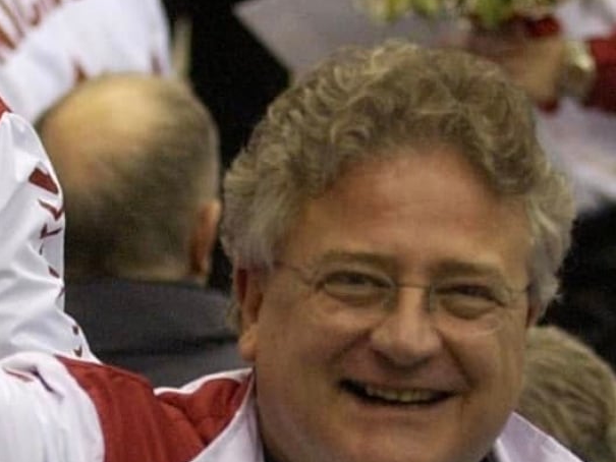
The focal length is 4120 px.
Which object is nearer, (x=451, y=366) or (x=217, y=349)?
(x=451, y=366)

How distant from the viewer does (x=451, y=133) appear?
11.1ft

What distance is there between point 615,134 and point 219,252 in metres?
1.66

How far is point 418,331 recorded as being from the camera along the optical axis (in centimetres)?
324

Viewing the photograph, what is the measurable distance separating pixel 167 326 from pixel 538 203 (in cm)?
151

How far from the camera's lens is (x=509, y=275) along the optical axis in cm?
337

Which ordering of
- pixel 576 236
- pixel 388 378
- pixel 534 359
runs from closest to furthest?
pixel 388 378 < pixel 534 359 < pixel 576 236

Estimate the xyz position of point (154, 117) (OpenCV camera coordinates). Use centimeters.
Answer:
(-20, -15, 537)

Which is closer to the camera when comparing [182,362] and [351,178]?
[351,178]

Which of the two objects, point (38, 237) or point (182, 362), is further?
point (182, 362)

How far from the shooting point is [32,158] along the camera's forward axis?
3.63 meters

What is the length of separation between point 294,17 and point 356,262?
3408 mm

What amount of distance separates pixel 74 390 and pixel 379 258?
27 cm

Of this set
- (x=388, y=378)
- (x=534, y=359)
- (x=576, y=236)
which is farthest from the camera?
(x=576, y=236)

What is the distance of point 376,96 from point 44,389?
41 cm

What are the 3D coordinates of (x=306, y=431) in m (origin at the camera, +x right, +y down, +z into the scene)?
(0.00, 0.16, 3.30)

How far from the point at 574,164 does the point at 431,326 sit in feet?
10.7

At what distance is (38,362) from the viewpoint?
10.8 ft

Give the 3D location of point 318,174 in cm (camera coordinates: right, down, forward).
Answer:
(1, -5, 338)

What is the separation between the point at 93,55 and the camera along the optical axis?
21.4ft

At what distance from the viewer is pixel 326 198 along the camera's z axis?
133 inches

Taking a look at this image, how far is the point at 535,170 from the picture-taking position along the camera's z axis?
3441mm

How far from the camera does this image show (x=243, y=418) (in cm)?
343
